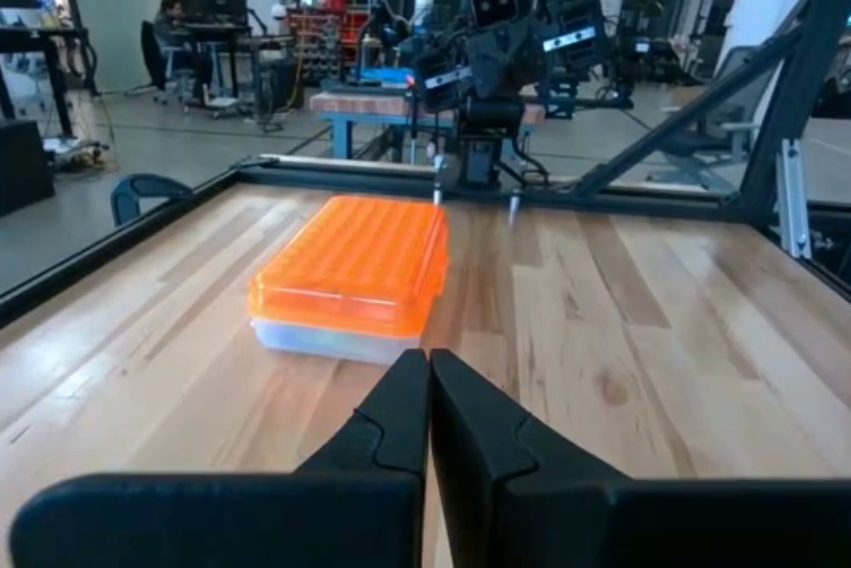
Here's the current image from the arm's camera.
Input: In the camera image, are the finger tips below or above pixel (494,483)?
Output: The finger tips appear above pixel (494,483) in the camera image.
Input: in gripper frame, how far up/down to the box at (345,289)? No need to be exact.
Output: It's 7 centimetres down.
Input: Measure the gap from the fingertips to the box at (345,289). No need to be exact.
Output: Close to 25 centimetres.
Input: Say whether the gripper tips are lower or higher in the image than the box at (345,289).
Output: The gripper tips are lower in the image.
